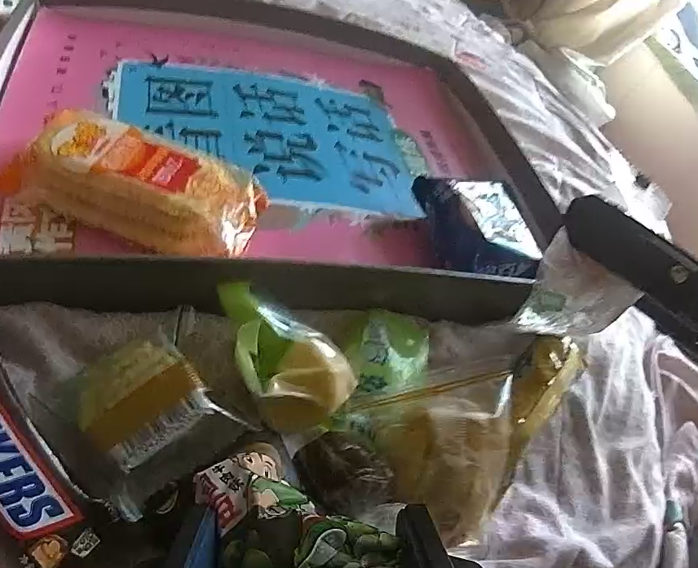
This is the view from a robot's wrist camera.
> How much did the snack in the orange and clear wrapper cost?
I can't tell its price from the photo.
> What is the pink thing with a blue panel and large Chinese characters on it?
It looks like the printed cover of a Chinese book about describing pictures in speech and writing.
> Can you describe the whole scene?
A dark-rimmed tray with a pink printed cover in it sits on a crumpled, light-coloured cloth. Two packaged items lie in the tray, and several wrapped snacks are scattered on the cloth in front of it. Dark gripper parts show at the edges of the view.
> Find the depth of the spot located at (133, 188). Report lengths in cm.
16.2 cm.
